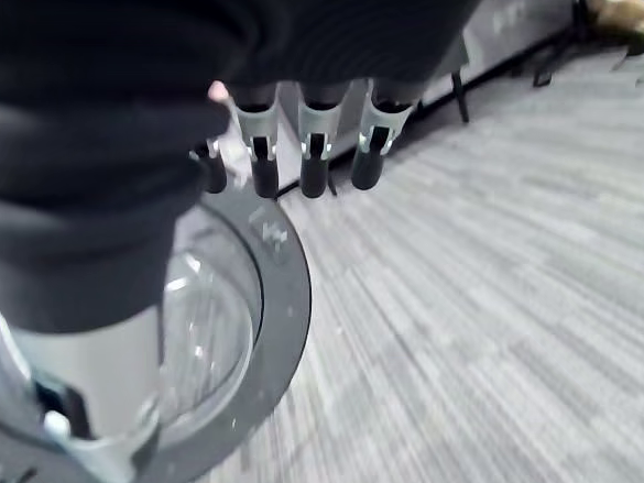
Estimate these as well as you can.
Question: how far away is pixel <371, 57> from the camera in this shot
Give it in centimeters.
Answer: It's about 7.6 cm away.

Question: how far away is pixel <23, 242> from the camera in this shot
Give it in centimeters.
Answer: It's about 5.9 cm away.

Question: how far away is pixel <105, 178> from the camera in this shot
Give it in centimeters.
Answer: It's about 6.0 cm away.

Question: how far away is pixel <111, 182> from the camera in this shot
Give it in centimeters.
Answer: It's about 6.1 cm away.

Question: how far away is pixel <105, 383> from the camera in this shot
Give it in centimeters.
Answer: It's about 9.5 cm away.

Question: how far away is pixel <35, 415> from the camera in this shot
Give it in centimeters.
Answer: It's about 18.8 cm away.

